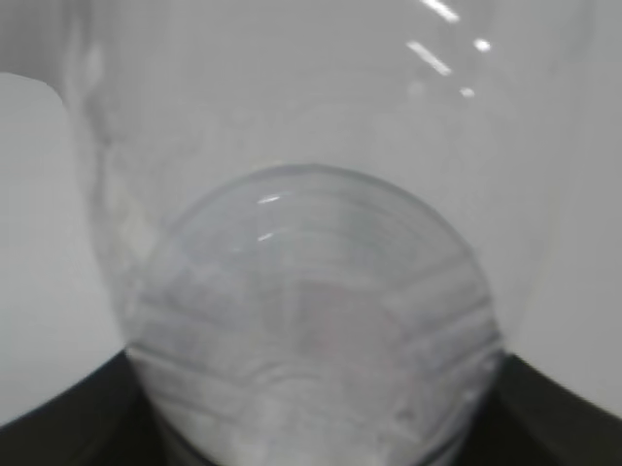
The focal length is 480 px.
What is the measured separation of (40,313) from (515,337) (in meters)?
0.42

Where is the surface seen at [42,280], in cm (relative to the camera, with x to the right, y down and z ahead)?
(-26.6, 6.4, 47.3)

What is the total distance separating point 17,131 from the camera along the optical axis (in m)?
0.65

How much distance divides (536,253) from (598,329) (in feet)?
0.22

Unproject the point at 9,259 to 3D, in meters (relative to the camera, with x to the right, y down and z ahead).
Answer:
(-0.297, 0.043, 0.470)

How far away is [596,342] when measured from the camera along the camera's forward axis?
35.7cm

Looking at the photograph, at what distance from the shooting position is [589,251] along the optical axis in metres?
0.36

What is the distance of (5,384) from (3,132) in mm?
393

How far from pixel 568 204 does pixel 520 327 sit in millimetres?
104

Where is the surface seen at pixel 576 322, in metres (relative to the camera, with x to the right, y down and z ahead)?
(0.200, 0.082, 0.365)

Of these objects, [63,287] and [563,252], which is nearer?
[563,252]

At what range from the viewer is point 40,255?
1.624 ft

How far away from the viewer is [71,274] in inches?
19.69

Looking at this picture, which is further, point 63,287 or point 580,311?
point 63,287

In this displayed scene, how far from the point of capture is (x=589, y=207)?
14.27 inches

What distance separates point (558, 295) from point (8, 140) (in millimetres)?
656

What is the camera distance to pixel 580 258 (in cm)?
36.5

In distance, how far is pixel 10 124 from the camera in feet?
2.14

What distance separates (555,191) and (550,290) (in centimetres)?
7.7

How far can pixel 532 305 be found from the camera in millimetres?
382
